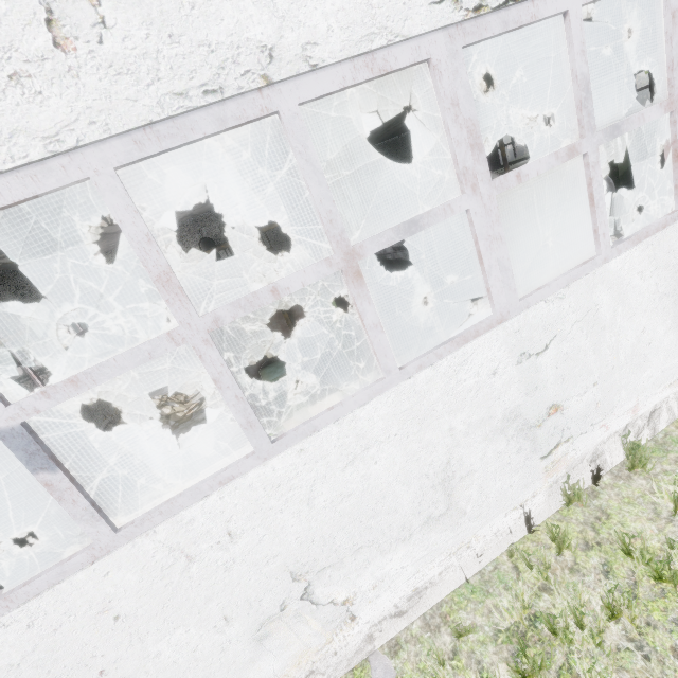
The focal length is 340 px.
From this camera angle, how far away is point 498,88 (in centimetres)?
1980

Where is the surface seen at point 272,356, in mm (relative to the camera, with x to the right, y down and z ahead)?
(-1831, 483, 9375)

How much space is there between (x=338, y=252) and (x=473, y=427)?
2.27m

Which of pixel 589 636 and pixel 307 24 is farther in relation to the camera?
pixel 589 636

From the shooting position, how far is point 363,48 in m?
2.42

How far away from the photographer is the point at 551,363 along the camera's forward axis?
369cm

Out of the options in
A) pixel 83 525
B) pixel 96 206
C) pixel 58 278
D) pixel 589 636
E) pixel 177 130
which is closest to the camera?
pixel 177 130

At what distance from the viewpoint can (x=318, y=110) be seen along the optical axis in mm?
9672

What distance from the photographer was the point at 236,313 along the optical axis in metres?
2.53

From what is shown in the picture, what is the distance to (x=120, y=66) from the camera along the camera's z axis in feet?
6.55

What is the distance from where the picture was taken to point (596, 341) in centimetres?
387

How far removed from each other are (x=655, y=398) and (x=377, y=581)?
4.25 meters

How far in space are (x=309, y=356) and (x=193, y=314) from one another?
7.34 meters

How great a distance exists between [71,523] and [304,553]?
7.20 metres

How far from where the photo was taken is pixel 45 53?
74.0 inches

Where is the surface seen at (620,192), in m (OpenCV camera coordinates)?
(12.16, -6.34, 14.66)

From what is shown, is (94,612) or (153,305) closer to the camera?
(94,612)

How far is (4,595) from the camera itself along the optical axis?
95.2 inches

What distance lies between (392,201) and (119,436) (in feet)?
43.8

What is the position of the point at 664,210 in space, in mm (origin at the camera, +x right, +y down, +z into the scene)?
(11186, -4420, 11641)

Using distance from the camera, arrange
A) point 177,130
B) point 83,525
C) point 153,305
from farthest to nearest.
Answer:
point 153,305, point 83,525, point 177,130

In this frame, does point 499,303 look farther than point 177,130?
Yes

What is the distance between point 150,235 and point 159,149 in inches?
21.3
